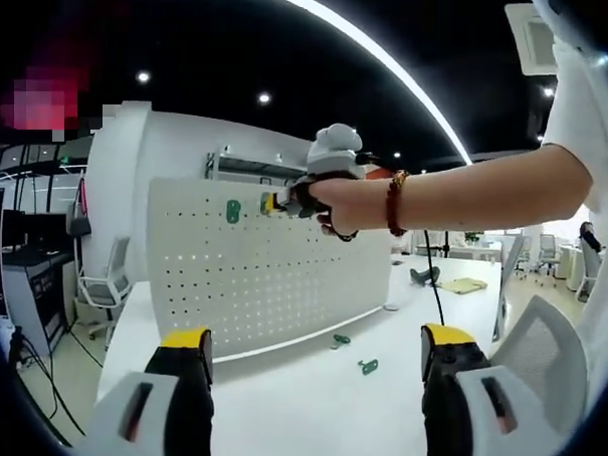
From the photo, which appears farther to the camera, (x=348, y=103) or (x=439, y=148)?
(x=439, y=148)

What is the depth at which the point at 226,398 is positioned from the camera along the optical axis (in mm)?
255

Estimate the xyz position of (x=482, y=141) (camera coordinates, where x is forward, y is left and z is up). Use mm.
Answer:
(3137, -3912, 1953)

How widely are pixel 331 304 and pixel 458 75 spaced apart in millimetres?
3169

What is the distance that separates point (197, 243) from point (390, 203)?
1.064 ft

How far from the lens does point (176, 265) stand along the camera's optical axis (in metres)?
0.33

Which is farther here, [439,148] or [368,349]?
[439,148]

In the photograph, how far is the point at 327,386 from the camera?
307mm

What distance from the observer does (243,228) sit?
1.327ft

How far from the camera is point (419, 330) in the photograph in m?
0.48

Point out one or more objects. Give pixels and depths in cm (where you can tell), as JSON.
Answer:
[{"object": "white perforated mounting plate", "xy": [257, 266], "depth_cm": 42.4}, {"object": "cable", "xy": [434, 286]}, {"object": "white table", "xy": [318, 408], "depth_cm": 24.8}]

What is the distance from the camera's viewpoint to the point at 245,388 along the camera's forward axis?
0.29 m

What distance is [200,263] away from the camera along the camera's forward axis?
354mm

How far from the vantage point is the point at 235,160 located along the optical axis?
7.442ft

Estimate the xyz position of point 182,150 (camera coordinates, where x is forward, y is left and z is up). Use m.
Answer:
(2.341, 1.612, 1.026)

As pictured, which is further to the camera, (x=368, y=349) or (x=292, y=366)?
(x=368, y=349)

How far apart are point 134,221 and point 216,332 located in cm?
250.5

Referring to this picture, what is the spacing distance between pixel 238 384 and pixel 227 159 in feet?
7.56
